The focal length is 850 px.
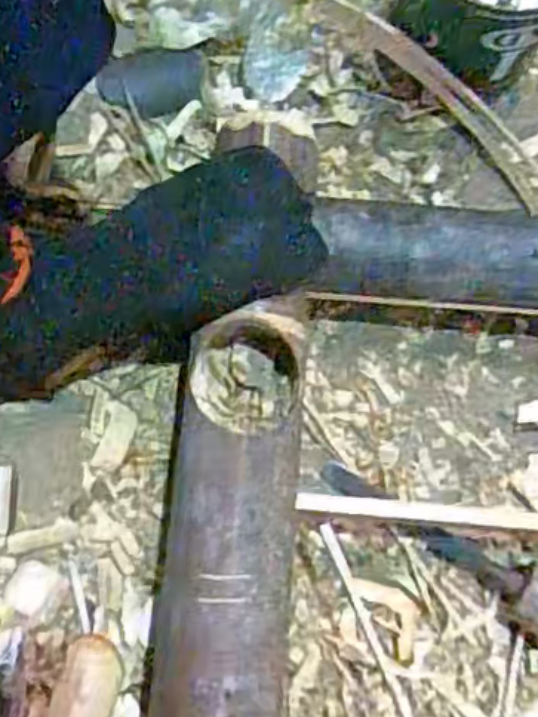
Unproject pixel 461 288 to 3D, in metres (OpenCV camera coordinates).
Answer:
(0.112, -0.041, 0.497)

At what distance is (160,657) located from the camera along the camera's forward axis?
433 mm

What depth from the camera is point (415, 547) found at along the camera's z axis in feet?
1.71

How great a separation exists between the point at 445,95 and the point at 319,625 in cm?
33.9

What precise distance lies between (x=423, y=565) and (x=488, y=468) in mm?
71

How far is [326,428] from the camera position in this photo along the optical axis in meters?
0.53

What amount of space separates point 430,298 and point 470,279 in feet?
0.09

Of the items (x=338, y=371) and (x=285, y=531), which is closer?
(x=285, y=531)

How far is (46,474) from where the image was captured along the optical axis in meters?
0.53

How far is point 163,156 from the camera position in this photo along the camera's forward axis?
0.56 m

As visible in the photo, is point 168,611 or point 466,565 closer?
point 168,611

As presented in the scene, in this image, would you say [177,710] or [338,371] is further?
[338,371]

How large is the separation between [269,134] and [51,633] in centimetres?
32.1

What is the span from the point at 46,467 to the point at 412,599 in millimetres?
234

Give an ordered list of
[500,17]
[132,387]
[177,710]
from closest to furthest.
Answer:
[177,710] < [500,17] < [132,387]

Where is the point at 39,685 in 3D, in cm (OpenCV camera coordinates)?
(-13.3, 18.8, 50.7)

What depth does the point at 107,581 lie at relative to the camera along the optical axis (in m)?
0.52

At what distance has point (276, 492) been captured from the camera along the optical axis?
17.69 inches

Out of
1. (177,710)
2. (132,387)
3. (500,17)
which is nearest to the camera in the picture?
(177,710)

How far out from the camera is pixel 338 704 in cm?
51.0

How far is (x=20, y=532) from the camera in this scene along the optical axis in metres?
0.52

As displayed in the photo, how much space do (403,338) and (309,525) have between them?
130 millimetres

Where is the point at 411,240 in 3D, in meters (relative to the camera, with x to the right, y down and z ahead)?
(0.081, -0.067, 0.484)
